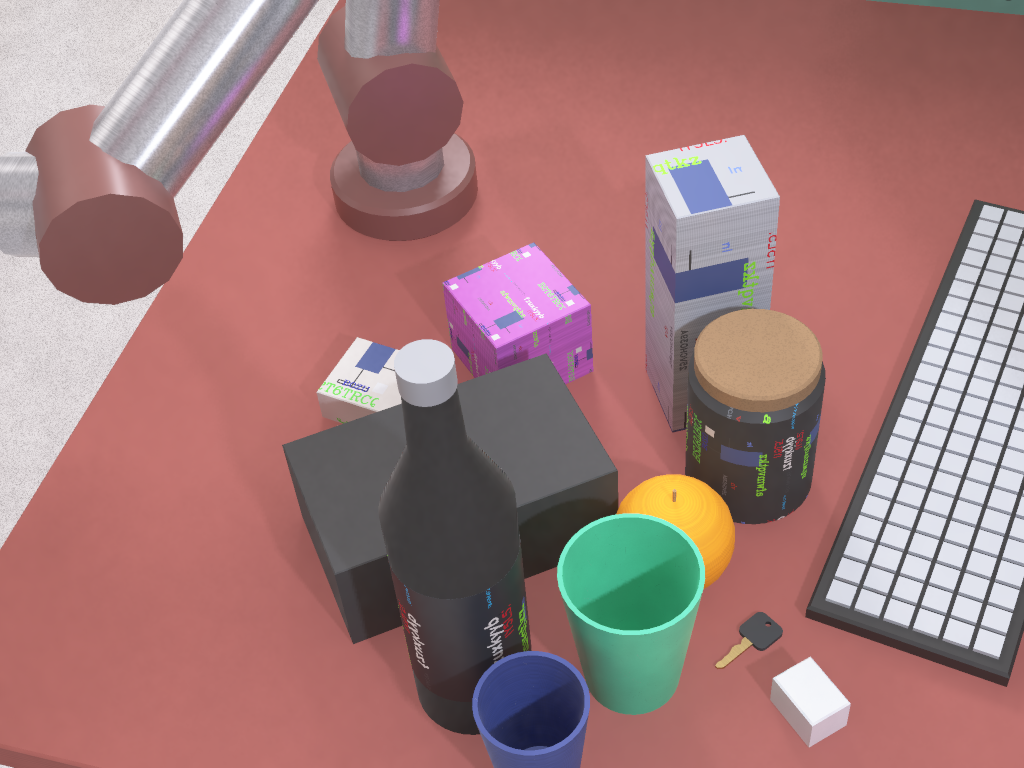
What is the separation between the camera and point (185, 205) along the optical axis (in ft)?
7.381

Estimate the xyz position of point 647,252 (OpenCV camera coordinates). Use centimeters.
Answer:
(9.4, -9.2, 102.5)

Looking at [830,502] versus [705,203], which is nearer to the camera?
[705,203]

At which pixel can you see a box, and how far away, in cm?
(519, 316), 106.5 cm

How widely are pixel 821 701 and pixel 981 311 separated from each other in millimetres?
374

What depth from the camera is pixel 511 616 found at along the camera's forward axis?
85.0 cm

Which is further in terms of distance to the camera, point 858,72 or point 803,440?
point 858,72

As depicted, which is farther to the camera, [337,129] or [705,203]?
[337,129]

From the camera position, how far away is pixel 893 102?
1319 mm

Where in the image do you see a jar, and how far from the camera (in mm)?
[755, 412], 931 mm

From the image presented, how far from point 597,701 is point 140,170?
46.1cm

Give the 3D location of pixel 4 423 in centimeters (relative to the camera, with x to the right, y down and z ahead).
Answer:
(-67.9, 5.3, 196.8)

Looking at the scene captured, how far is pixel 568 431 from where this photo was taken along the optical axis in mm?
977

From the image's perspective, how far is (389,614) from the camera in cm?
96.4

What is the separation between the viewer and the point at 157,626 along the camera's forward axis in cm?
99.2

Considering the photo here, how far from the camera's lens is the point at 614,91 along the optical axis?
4.454ft

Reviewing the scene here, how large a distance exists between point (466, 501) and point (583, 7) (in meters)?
0.812

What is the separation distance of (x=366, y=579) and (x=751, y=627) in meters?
0.251

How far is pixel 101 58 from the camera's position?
2531mm
